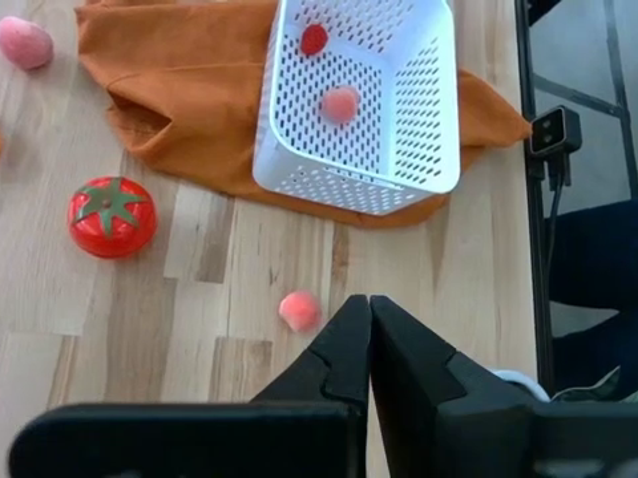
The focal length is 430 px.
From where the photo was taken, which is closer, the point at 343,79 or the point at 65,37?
the point at 65,37

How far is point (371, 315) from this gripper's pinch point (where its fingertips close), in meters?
0.02

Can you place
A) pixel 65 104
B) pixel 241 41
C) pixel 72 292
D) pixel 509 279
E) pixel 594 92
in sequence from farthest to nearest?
pixel 594 92, pixel 509 279, pixel 241 41, pixel 65 104, pixel 72 292

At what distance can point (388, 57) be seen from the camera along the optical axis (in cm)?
43.1

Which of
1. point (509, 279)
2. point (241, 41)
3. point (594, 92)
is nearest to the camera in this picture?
point (241, 41)

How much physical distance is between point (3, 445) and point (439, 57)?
42.7cm

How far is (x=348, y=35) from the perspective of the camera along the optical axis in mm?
415

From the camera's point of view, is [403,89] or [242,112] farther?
[403,89]

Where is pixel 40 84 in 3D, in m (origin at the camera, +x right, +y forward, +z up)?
(-0.205, 0.324, 0.114)

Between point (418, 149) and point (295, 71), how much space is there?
0.13 meters

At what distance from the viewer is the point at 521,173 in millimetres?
480

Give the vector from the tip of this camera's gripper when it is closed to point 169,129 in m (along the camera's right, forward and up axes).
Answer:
(-0.120, 0.199, 0.097)

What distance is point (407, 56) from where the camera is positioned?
16.31 inches

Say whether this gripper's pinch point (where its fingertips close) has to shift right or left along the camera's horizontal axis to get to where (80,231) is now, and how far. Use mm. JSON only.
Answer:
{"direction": "left", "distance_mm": 164}

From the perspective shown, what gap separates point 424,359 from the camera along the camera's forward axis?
0.231 feet

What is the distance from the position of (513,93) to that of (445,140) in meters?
0.23

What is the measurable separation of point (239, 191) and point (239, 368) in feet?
0.45

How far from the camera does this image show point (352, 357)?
0.234 ft

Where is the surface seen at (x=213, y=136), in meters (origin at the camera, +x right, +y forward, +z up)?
(-0.082, 0.340, 0.080)

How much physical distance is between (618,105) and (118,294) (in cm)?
251.4

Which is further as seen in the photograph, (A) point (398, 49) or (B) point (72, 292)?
(A) point (398, 49)

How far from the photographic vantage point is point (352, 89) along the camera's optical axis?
373 millimetres

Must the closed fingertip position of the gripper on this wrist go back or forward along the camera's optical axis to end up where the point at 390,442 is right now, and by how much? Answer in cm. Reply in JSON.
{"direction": "back", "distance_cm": 2.6}

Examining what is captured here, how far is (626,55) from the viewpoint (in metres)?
2.21

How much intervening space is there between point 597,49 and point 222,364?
256.9cm

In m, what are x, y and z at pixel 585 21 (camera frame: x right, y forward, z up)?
(1.369, 2.145, 1.117)

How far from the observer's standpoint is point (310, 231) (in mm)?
373
